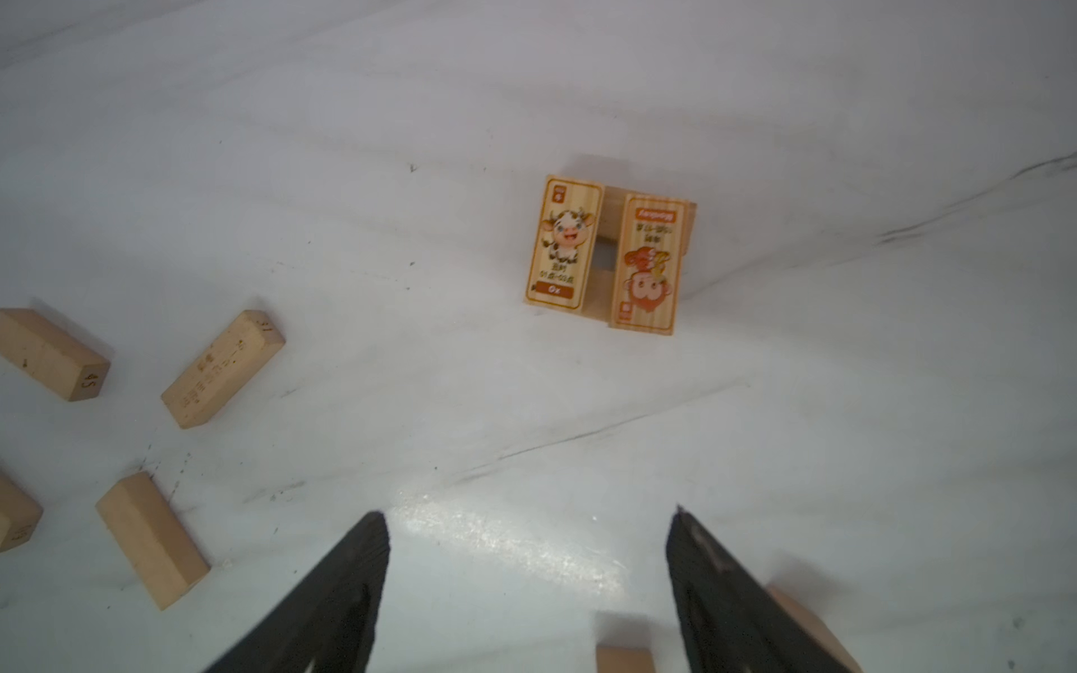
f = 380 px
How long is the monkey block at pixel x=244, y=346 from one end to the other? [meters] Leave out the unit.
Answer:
0.079
